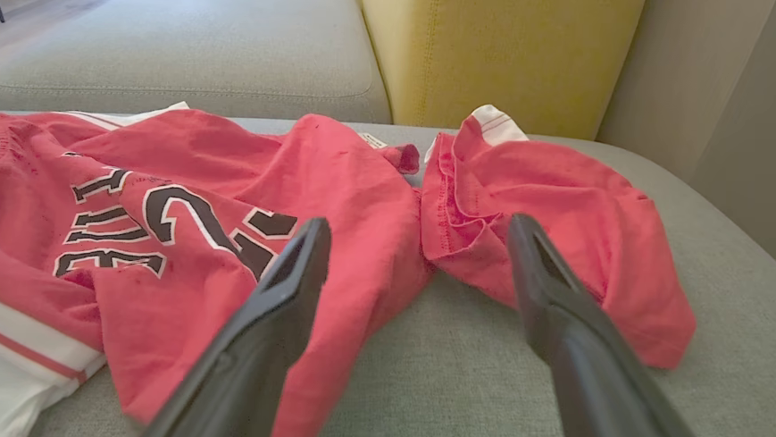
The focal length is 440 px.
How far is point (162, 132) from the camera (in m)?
0.31
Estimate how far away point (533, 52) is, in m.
0.57
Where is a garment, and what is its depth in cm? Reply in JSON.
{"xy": [496, 175], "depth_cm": 28.6}
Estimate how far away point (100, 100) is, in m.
0.57
